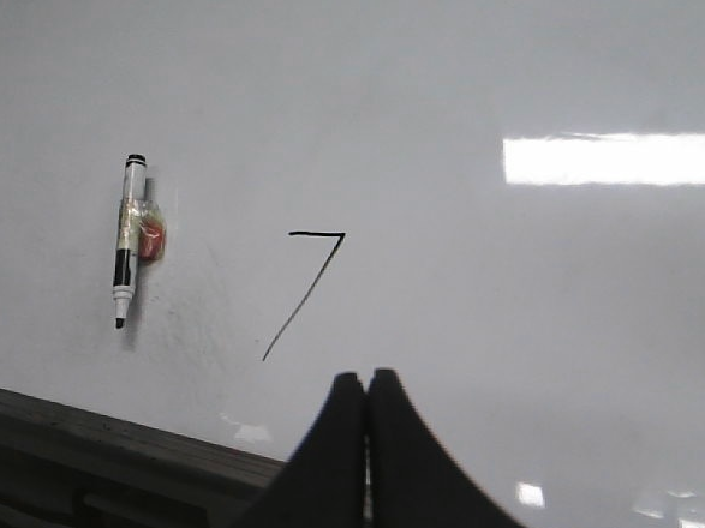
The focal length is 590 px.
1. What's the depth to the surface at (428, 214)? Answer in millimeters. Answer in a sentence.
The surface at (428, 214) sits 378 mm from the camera.
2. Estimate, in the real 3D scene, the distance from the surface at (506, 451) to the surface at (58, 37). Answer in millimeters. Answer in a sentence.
The distance of the surface at (506, 451) from the surface at (58, 37) is about 559 mm.
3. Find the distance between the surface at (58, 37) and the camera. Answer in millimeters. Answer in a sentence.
The distance from the camera to the surface at (58, 37) comes out to 584 mm.
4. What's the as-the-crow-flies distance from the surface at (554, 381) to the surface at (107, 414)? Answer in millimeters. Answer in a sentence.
The estimated distance from the surface at (107, 414) to the surface at (554, 381) is 304 mm.
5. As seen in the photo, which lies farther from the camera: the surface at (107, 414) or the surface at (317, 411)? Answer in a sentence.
Comparing how far the surface at (107, 414) and the surface at (317, 411) are from the camera, the farther is the surface at (107, 414).
